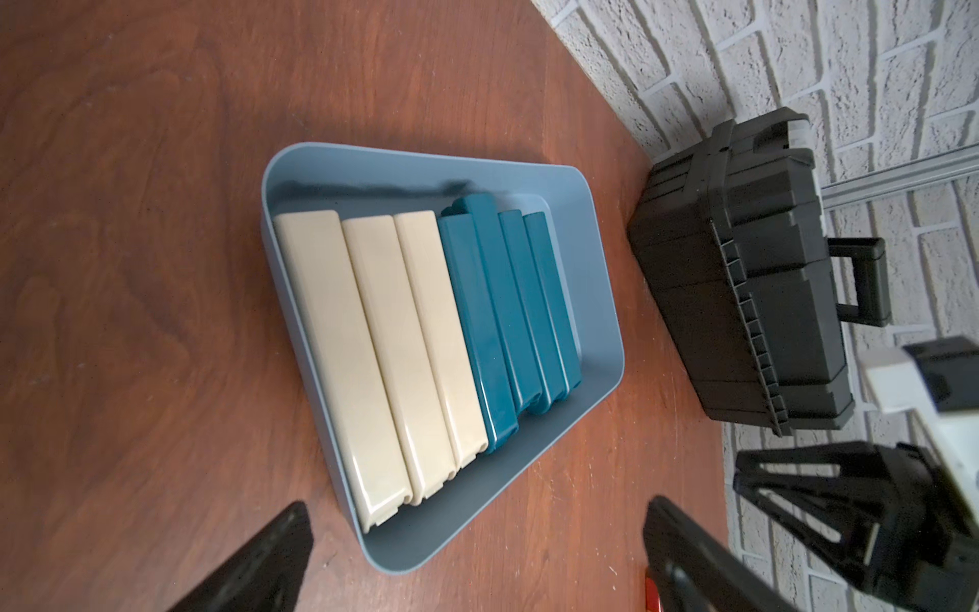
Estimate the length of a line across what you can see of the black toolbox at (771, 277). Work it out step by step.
Actual size ≈ 41.6 cm
Edge pixels: (709, 137), (839, 427)
Apparent size = sqrt((839 - 709)^2 + (427 - 137)^2) = 318 px
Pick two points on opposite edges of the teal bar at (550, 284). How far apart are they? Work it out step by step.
Actual size ≈ 13.3 cm
Edge pixels: (533, 213), (576, 386)
Apparent size = sqrt((576 - 533)^2 + (386 - 213)^2) = 178 px
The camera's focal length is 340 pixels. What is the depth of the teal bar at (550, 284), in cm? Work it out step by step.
Depth = focal length * actual size / apparent size = 340 * 13.3 / 178 = 25.4 cm
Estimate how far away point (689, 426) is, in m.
0.541
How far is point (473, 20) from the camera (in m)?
0.293
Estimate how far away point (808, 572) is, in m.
0.589
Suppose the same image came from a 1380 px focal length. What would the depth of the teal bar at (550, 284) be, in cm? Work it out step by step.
Depth = focal length * actual size / apparent size = 1380 * 13.3 / 178 = 103.1 cm
